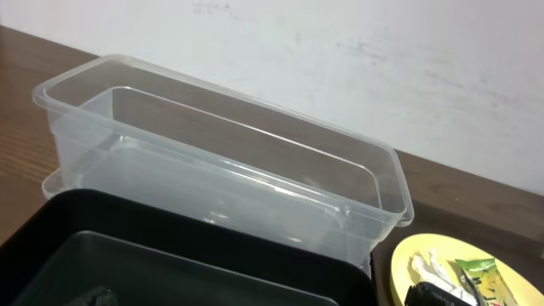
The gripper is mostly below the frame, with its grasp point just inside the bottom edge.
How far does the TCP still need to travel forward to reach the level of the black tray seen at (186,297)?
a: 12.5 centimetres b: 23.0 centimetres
a
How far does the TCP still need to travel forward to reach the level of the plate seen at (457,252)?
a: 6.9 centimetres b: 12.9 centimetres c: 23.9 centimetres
c
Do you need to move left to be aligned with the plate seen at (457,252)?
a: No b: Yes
a
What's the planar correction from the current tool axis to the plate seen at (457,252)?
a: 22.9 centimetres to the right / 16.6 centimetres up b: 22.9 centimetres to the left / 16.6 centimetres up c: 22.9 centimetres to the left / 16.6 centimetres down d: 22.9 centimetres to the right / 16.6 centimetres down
d
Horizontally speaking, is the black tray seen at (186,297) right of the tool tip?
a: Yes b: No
b
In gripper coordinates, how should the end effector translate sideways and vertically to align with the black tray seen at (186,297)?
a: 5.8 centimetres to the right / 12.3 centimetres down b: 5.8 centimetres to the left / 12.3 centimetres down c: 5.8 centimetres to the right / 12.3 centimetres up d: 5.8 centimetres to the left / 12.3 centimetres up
b
